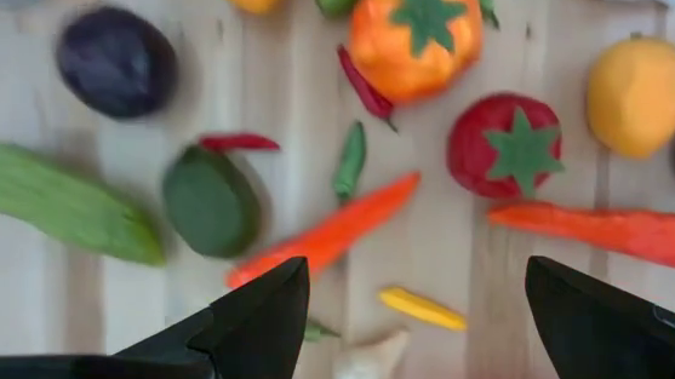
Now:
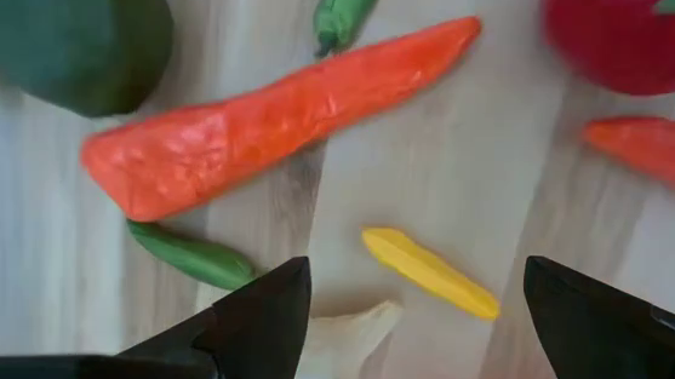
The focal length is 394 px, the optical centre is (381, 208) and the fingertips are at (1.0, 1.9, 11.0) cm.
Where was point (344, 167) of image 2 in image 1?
[362, 259]
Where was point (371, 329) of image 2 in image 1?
[393, 348]
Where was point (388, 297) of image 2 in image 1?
[399, 327]
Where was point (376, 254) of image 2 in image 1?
[388, 303]
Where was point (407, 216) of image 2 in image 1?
[402, 278]
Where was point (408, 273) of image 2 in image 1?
[408, 311]
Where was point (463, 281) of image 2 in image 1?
[441, 310]
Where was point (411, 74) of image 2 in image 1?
[389, 207]
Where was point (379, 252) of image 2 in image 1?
[390, 302]
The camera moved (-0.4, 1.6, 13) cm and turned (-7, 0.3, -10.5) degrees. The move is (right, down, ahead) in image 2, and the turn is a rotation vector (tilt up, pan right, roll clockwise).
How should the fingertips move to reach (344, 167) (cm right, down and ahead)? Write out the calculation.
Same point in image 1: (362, 259)
Lens distortion: small
Corrected for the turn = (362, 259) rotated by (7, -0.3, 10.5) degrees = (356, 206)
Disparity in y = 206 - 167 = 39 px
Pixels from centre = 206 - 208 = -2 px
Depth = (focal length · move down - pixels from centre · move ahead) / disparity = (394 · 1.6 - (-2) · 13) / 39 = (630.4 - (-26)) / 39 = 656.4 / 39 = 16.8 cm
Right of the camera = (x - centre x) · depth / focal length = (344 - 381) · 16.8 / 394 = -1.6 cm
Down from the camera = (y - centre y) · depth / focal length = (167 - 208) · 16.8 / 394 = -1.7 cm
Offset = (right, down, depth) - fingertips = (-1.6, -1.7, 16.8) - (1.0, 1.9, 11.0) = (-2.6, -3.6, 5.8) cm
Between the fingers? no
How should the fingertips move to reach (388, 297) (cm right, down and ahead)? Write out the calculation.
Same point in image 1: (399, 327)
Lens distortion: small, but the point shifts too little to triangulate reliably
Depth ≈ 17.2 cm
Right of the camera = (x - centre x) · depth / focal length = (388 - 381) · 17.2 / 394 = 0.3 cm
Down from the camera = (y - centre y) · depth / focal length = (297 - 208) · 17.2 / 394 = 3.9 cm
Offset = (right, down, depth) - fingertips = (0.3, 3.9, 17.2) - (1.0, 1.9, 11.0) = (-0.7, 2.0, 6.2) cm
Between the fingers? no
